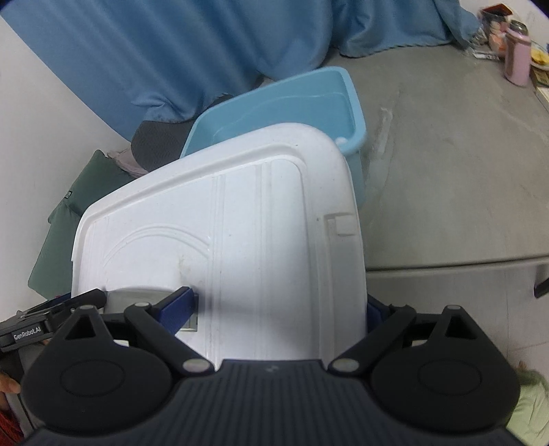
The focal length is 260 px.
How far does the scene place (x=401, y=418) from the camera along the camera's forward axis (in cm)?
3.6

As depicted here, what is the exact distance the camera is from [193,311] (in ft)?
0.442

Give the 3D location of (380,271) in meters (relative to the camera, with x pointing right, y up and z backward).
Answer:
(0.159, -0.058, -0.356)

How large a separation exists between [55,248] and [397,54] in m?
1.563

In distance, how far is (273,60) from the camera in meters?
0.726

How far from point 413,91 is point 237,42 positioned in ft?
2.020

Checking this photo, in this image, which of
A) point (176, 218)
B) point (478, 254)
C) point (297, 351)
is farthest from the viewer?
point (478, 254)

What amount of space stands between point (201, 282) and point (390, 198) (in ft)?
1.169

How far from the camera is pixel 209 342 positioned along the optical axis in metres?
0.127

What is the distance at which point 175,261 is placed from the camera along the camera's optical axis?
6.01 inches

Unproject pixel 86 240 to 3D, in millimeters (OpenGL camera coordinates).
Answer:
(-197, -9, -218)

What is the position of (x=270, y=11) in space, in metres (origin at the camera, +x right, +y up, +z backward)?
(-0.008, 0.669, -0.565)

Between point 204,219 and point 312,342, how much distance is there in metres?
0.094

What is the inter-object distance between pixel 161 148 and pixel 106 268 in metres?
0.780

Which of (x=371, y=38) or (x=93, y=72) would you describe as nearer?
(x=371, y=38)

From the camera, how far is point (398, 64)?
556 millimetres

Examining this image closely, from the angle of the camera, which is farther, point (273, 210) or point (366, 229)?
point (366, 229)

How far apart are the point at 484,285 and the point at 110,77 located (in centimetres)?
128.4

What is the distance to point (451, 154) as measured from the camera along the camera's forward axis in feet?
1.224

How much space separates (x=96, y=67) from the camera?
689 mm

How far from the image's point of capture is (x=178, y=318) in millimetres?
110

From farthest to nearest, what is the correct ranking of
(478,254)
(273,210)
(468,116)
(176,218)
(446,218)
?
(468,116), (446,218), (478,254), (176,218), (273,210)

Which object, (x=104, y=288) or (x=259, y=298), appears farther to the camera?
(x=104, y=288)
